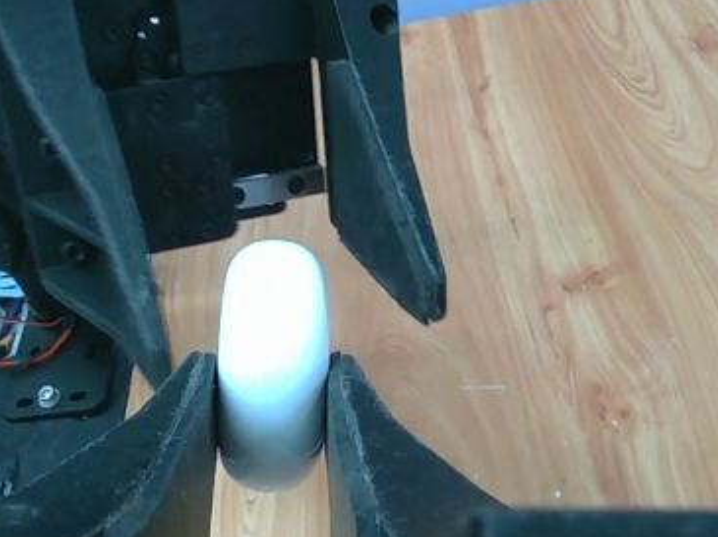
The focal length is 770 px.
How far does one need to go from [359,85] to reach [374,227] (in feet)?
0.118

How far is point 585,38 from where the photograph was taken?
63.0 centimetres

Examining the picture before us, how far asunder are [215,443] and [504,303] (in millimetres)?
355

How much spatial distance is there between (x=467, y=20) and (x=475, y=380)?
372 millimetres

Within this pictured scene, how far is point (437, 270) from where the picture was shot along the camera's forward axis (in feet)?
0.586

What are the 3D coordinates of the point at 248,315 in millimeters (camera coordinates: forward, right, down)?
(134, -19, 8)

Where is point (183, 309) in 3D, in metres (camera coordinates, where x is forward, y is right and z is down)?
(0.501, -0.116, 0.027)

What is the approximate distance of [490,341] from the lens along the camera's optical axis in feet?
1.470

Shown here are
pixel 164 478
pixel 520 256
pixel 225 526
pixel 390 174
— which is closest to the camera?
pixel 164 478

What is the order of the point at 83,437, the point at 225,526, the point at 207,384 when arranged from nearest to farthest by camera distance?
the point at 207,384 < the point at 225,526 < the point at 83,437

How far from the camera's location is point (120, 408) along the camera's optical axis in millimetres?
457

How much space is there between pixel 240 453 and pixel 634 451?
0.307m

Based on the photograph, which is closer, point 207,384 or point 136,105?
point 207,384

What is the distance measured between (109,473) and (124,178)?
0.099 meters

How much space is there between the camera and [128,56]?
0.205m

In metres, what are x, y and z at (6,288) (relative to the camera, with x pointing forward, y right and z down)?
(0.532, -0.253, 0.014)

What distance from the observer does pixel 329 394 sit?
0.410 feet

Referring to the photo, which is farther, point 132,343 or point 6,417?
point 6,417

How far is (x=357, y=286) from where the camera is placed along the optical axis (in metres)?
0.492

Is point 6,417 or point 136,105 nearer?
point 136,105

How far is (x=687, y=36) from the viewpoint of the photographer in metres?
0.609

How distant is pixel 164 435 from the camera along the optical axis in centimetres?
9.9

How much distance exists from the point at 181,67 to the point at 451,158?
0.370m
